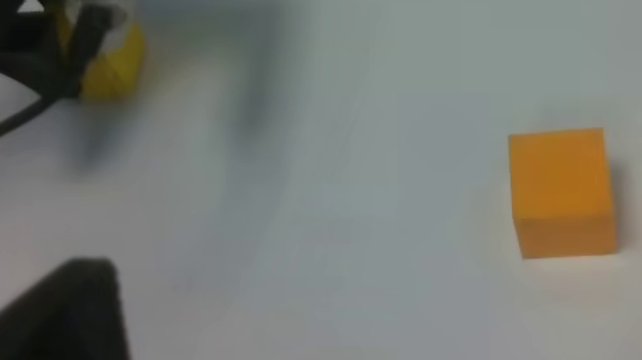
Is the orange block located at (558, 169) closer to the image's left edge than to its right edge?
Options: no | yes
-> no
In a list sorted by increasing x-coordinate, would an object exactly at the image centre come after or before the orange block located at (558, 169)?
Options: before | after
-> before
